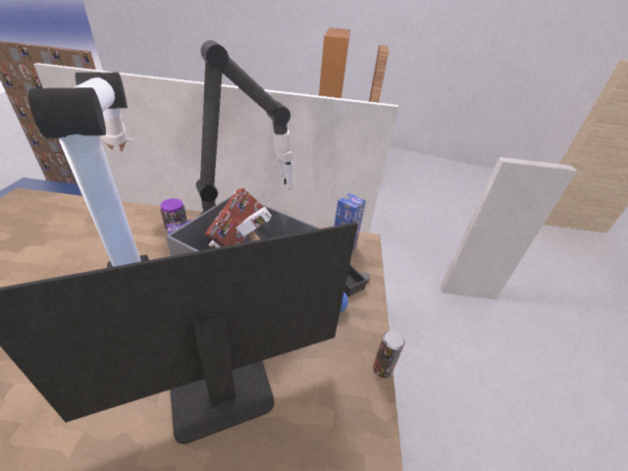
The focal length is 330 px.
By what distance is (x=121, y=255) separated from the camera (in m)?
0.77

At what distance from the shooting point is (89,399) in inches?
24.15

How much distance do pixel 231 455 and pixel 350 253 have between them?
0.48 meters

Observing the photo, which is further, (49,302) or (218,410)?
(218,410)

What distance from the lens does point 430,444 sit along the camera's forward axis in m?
1.46

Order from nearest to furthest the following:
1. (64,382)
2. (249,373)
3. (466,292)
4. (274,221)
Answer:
(64,382) → (249,373) → (274,221) → (466,292)

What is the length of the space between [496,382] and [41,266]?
2.05 metres

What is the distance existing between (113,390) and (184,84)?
1.20m

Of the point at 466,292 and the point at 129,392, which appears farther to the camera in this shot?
the point at 466,292

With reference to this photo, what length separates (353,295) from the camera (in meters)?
1.06

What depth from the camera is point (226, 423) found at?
2.360 ft

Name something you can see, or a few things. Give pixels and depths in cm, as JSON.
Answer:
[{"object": "box", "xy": [233, 219], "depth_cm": 98.1}, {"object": "can", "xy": [388, 353], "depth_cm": 77.9}, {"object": "monitor", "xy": [156, 320], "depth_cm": 55.9}, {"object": "jar", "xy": [173, 211], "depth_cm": 118.4}]

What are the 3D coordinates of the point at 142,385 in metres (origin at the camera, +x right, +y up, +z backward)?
(-0.336, -0.293, -0.647)

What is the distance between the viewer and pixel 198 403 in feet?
2.45

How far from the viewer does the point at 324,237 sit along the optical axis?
1.960 ft

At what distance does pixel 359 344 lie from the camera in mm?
916

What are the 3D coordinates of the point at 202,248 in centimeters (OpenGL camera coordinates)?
(-37.3, -4.4, -110.6)

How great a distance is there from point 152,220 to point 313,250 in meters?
0.92
